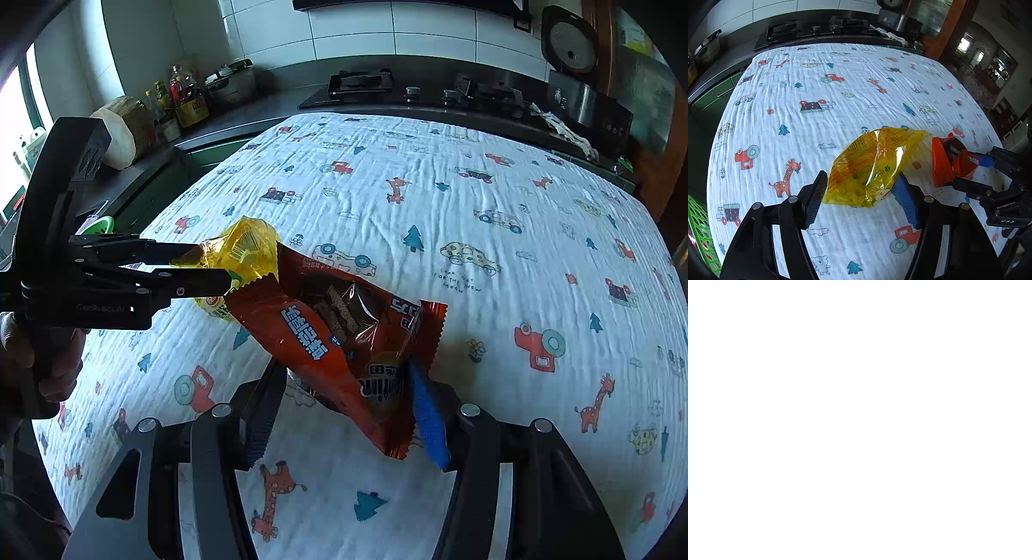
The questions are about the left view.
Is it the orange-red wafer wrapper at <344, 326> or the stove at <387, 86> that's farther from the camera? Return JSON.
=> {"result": "stove"}
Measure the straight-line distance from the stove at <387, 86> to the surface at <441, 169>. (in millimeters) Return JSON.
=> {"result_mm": 584}
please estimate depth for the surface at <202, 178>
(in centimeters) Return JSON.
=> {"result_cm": 36.5}
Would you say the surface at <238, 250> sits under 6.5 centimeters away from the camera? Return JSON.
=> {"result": false}
